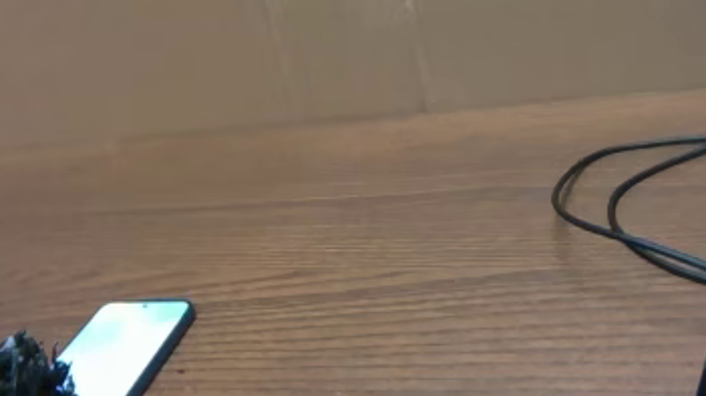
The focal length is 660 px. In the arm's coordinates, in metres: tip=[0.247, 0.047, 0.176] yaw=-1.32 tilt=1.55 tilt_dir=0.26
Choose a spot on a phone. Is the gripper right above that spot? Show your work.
Phone: at (115, 356)
Where the gripper would land: below the picture
Offset right in the picture: about -0.206 m
Offset up in the picture: about 0.227 m
Picture right, in the arm's axes = (cos(yaw), sin(yaw)) = (cos(-1.32), sin(-1.32)) = (0.248, -0.969)
Picture up, in the arm's axes = (-sin(yaw), cos(yaw)) = (0.969, 0.248)
Move = offset right * picture right + offset up * picture up = -0.206 * (0.248, -0.969) + 0.227 * (0.969, 0.248) = (0.169, 0.256) m
New position = tip + move = (0.247, 0.047) + (0.169, 0.256) = (0.416, 0.303) m
Length of the move = sqrt(0.169^2 + 0.256^2) = 0.307 m
Lined up (within 0.02 m)? 0.307 >= 0.02, so no
